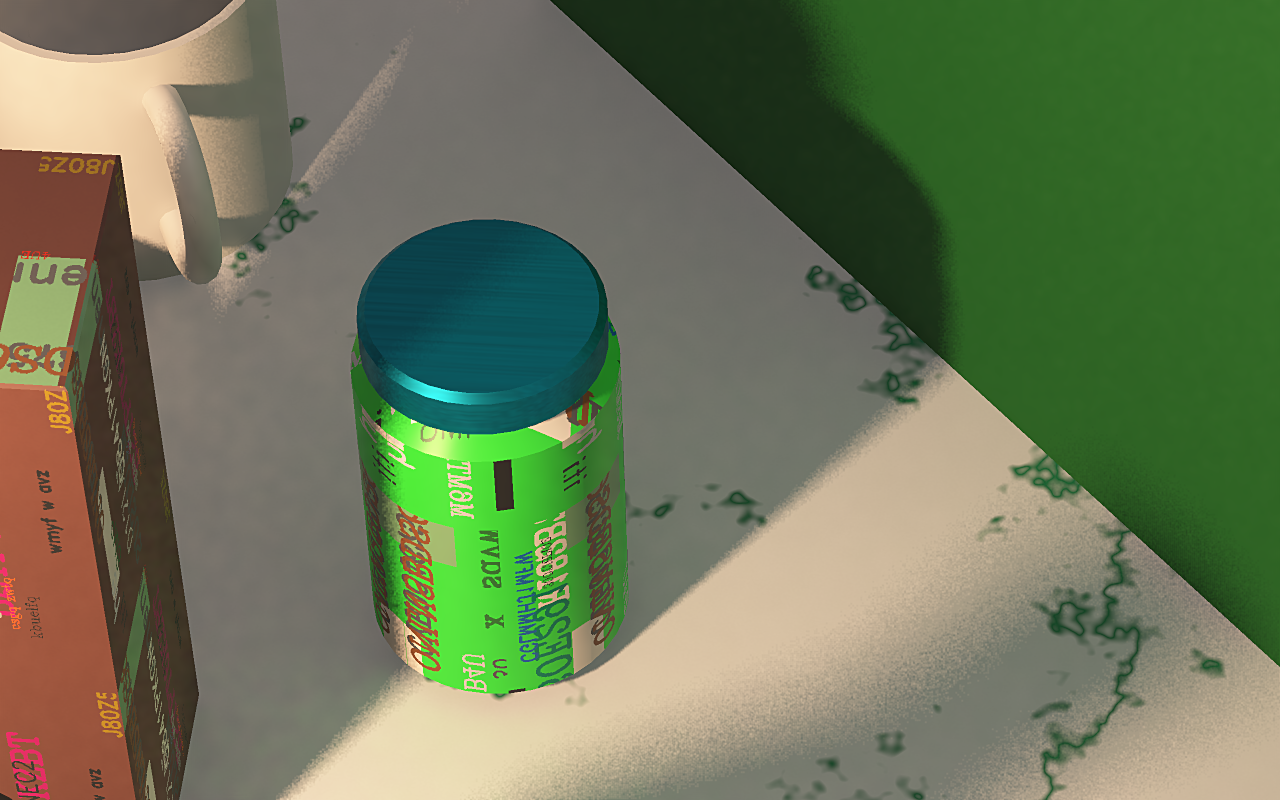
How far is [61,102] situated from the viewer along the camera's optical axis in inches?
51.00

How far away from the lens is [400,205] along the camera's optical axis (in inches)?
53.70

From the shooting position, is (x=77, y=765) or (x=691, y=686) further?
(x=691, y=686)

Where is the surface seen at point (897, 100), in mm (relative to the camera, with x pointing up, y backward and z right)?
(79, -1271, 68)

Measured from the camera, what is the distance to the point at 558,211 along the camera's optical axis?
1.361 m

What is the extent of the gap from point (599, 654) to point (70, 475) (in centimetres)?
21.6

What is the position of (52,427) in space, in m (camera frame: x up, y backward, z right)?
(-0.006, -1.061, -0.129)

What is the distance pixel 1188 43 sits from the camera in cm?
113.8

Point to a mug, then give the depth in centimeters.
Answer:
(158, 113), 128.5 centimeters

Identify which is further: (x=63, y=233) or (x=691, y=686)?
(x=691, y=686)

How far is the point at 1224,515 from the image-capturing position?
1234 mm

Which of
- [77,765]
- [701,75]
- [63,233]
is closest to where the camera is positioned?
[63,233]

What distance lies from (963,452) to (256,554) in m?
0.192

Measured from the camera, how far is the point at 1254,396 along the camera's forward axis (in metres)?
1.192

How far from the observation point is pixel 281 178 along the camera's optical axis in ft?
4.463

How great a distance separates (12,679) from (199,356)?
21.3cm

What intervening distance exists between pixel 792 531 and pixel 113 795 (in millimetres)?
214

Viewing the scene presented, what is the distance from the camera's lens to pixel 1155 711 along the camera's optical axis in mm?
1240
